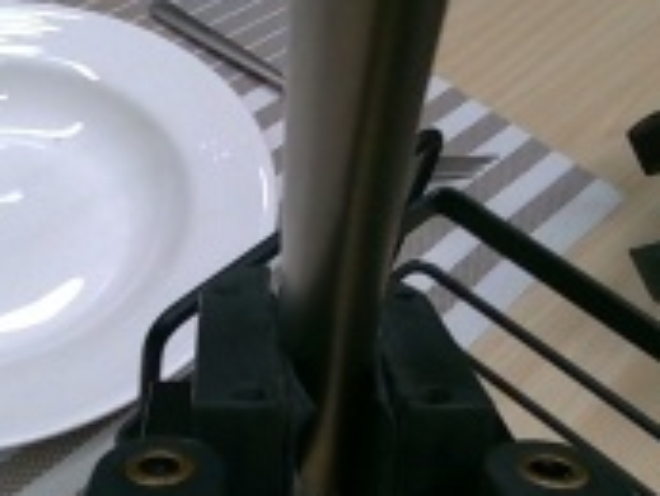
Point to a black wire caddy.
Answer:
(650, 318)

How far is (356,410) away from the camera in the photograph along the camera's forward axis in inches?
3.54

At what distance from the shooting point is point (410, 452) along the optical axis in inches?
3.08

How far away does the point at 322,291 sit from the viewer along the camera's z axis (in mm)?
81

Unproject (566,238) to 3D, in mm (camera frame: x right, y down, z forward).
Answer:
(95, -3, 349)

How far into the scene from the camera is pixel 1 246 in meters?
0.287

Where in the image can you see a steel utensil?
(364, 55)

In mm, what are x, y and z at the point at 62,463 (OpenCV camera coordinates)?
(-82, 67, 245)

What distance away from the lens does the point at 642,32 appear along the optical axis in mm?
462

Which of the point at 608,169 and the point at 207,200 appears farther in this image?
the point at 608,169

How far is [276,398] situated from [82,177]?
0.258m

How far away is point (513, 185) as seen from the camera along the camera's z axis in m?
0.365

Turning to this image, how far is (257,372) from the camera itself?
82mm

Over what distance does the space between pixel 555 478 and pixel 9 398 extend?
187 millimetres

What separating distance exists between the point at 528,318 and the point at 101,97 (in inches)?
7.30

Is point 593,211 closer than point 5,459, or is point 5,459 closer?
point 5,459

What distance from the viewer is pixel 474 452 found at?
79mm

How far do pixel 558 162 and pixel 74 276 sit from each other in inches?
8.56
